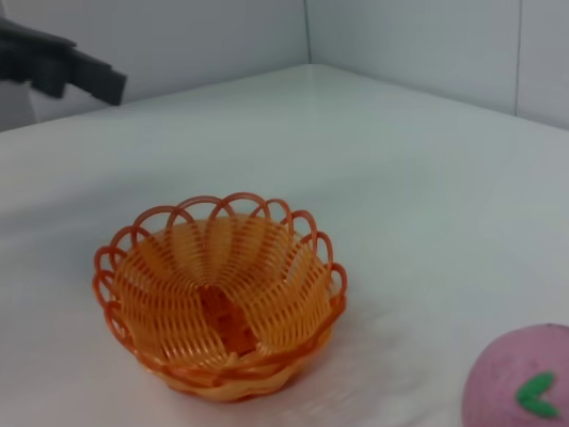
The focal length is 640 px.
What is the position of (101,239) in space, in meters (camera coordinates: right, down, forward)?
(-0.144, 0.021, 0.514)

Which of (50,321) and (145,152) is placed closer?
(50,321)

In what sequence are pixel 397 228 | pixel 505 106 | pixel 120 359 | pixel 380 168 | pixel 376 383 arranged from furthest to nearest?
1. pixel 505 106
2. pixel 380 168
3. pixel 397 228
4. pixel 120 359
5. pixel 376 383

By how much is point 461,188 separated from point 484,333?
0.197 metres

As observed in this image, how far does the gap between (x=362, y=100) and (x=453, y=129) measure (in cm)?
16.6

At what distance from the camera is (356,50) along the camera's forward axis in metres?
0.912

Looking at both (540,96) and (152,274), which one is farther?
(540,96)

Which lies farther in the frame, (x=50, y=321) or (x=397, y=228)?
(x=397, y=228)

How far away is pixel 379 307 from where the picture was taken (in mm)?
381

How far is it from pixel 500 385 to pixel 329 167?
370 millimetres

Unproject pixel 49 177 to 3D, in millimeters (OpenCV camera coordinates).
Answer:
(-238, -36, 663)

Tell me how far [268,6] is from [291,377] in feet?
2.461

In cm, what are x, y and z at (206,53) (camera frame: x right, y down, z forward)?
(-11.5, -23.5, 95.1)

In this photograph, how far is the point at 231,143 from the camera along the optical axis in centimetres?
69.7

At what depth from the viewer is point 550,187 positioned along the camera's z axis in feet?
1.651

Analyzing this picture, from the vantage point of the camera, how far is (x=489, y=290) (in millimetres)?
385

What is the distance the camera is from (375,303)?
38.7cm

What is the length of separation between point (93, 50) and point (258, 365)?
27.34 inches

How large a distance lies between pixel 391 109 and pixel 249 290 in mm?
417

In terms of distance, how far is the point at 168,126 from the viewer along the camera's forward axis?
0.786 meters

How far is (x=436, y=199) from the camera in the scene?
1.670 ft

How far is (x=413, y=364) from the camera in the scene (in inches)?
13.10

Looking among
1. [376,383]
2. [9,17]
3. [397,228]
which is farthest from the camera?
[9,17]
